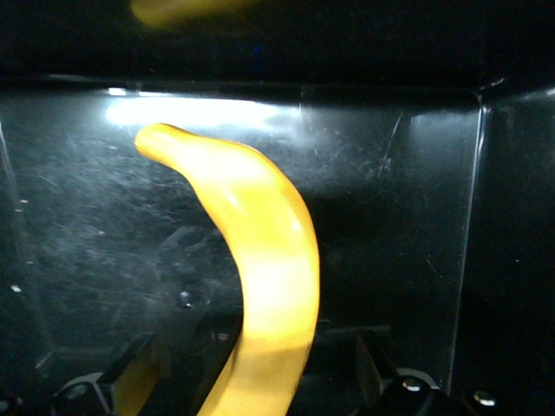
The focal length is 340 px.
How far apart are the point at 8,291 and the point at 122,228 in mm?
69

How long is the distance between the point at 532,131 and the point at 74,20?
6.92 inches

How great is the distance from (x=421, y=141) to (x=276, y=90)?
0.076 metres

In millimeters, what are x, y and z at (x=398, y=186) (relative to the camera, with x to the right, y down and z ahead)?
(60, -13, 171)

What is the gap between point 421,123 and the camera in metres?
0.165

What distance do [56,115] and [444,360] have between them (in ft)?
0.787

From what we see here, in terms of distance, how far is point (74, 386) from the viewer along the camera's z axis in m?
0.104

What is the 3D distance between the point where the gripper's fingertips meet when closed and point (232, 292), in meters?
0.028

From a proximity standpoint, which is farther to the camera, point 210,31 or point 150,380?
point 150,380

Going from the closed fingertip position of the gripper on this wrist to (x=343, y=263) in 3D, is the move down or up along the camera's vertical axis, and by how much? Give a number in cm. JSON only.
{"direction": "up", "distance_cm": 3.5}

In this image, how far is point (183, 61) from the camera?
0.135m

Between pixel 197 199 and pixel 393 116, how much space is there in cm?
10.5

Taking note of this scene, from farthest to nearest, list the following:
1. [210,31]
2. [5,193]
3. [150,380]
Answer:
[5,193], [150,380], [210,31]

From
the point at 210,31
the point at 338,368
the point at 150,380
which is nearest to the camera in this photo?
the point at 210,31

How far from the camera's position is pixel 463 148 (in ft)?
0.554

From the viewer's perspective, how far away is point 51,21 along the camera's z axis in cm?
10.3

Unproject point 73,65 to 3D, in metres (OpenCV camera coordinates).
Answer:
(-0.087, -0.061, 0.140)

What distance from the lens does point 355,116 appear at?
16.3 centimetres

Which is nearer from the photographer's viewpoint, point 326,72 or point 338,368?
point 326,72

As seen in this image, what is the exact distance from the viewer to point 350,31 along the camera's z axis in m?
0.107

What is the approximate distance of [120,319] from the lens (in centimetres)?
17.6

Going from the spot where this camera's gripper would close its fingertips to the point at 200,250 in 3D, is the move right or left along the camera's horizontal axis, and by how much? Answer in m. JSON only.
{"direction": "left", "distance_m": 0.030}

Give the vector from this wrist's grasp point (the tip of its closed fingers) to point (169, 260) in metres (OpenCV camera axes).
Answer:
(-0.046, -0.037, 0.008)

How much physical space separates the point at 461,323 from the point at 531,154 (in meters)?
0.096

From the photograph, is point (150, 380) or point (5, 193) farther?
point (5, 193)

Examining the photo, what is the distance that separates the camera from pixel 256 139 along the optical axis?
16.3 cm

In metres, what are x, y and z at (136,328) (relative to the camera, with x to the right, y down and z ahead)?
(-0.076, 0.062, 0.178)
